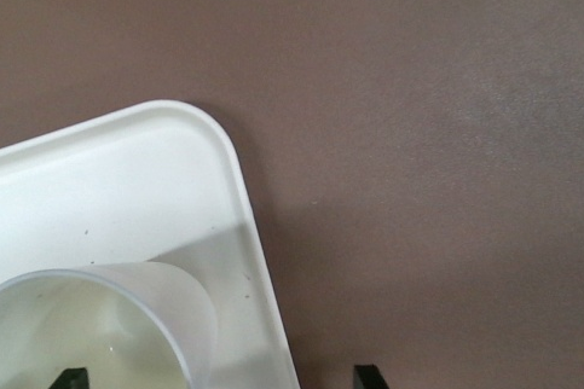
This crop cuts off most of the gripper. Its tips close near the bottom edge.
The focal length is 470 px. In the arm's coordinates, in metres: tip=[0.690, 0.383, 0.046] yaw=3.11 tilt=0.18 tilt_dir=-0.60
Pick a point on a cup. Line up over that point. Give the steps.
Cup: pixel (161, 354)
Spot straight below the gripper: (221, 376)
Offset right in the image ≈ -0.036 m
Offset up in the image ≈ -0.008 m (measured parallel to the ground, though from here the point appears above the landing spot)
Image right, in the arm's axes = (cos(yaw), sin(yaw)) = (cos(3.11), sin(3.11)) = (-1.000, 0.032)
Image up, in the arm's axes = (-sin(yaw), cos(yaw)) = (-0.032, -1.000)
Move = offset right × image right + offset up × image up = -0.036 × (-1.000, 0.032) + (-0.008) × (-0.032, -1.000) = (0.036, 0.007) m
Goal = tip + move = (0.690, 0.383) + (0.036, 0.007) = (0.726, 0.390) m
Distance to move = √(0.036² + 0.007²) = 0.037 m
Lined up before the move (within 0.02 m)? 0.037 ≥ 0.02, so no
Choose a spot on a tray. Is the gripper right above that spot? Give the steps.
Tray: pixel (140, 183)
Spot straight below the gripper: (221, 376)
Offset right in the image ≈ -0.044 m
Offset up in the image ≈ 0.070 m
Image right, in the arm's axes = (cos(yaw), sin(yaw)) = (cos(3.11), sin(3.11)) = (-1.000, 0.032)
Image up, in the arm's axes = (-sin(yaw), cos(yaw)) = (-0.032, -1.000)
Move = offset right × image right + offset up × image up = -0.044 × (-1.000, 0.032) + 0.070 × (-0.032, -1.000) = (0.042, -0.071) m
Goal = tip + move = (0.690, 0.383) + (0.042, -0.071) = (0.732, 0.312) m
Distance to move = √(0.042² + (-0.071)²) = 0.082 m
Lined up (within 0.02 m)? 0.082 ≥ 0.02, so no
